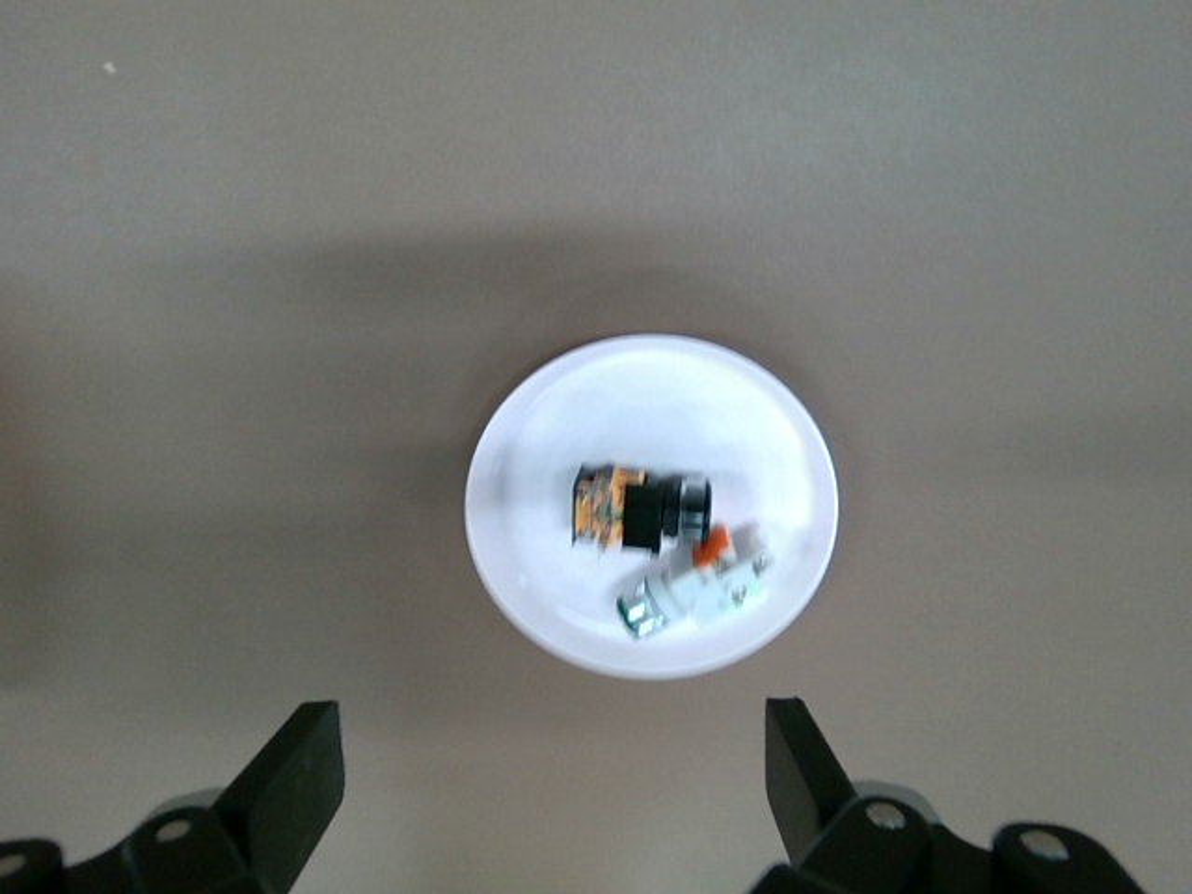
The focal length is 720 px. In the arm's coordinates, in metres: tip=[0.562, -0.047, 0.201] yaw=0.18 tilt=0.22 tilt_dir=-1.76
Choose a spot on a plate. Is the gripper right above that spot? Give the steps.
Plate: pixel (643, 401)
Where the gripper would land: (606, 438)
Offset right in the picture ≈ 0.018 m
Offset up in the picture ≈ 0.019 m
Picture right, in the arm's axes = (cos(yaw), sin(yaw)) = (cos(0.18), sin(0.18)) = (0.984, 0.179)
Picture up, in the arm's axes = (-sin(yaw), cos(yaw)) = (-0.179, 0.984)
Move = offset right × picture right + offset up × picture up = 0.018 × (0.984, 0.179) + 0.019 × (-0.179, 0.984) = (0.014, 0.022) m
New position = tip + move = (0.562, -0.047) + (0.014, 0.022) = (0.576, -0.025) m
Length of the move = √(0.014² + 0.022²) = 0.026 m
Lined up (within 0.02 m)? 0.026 ≥ 0.02, so no
